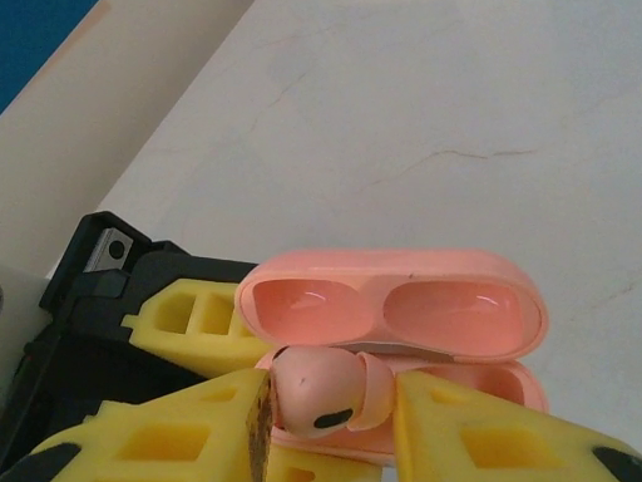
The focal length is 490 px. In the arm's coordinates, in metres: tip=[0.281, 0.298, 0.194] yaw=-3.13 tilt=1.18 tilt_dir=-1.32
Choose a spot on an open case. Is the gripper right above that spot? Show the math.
Open case: pixel (454, 311)
Spot straight below the gripper: (333, 394)
Error right in the picture ≈ 0.025 m
Error up in the picture ≈ 0.013 m
Picture right, in the arm's axes = (cos(yaw), sin(yaw)) = (cos(-3.13), sin(-3.13)) = (-1.000, -0.012)
Picture up, in the arm's axes = (-sin(yaw), cos(yaw)) = (0.012, -1.000)
Move = error right × picture right + error up × picture up = 0.025 × (-1.000, -0.012) + 0.013 × (0.012, -1.000) = (-0.025, -0.013) m
Goal = tip + move = (0.281, 0.298) + (-0.025, -0.013) = (0.256, 0.285) m
Length of the move = √((-0.025)² + (-0.013)²) = 0.028 m
Lined up (within 0.02 m)? 0.028 ≥ 0.02, so no
